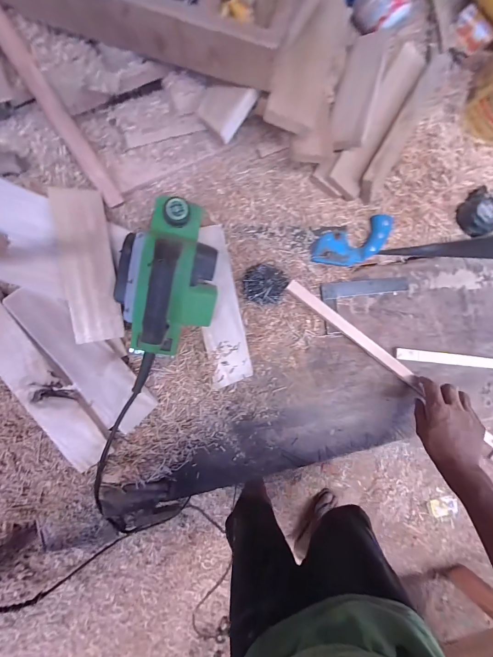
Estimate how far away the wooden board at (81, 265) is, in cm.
45.5
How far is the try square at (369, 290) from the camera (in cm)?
58.1
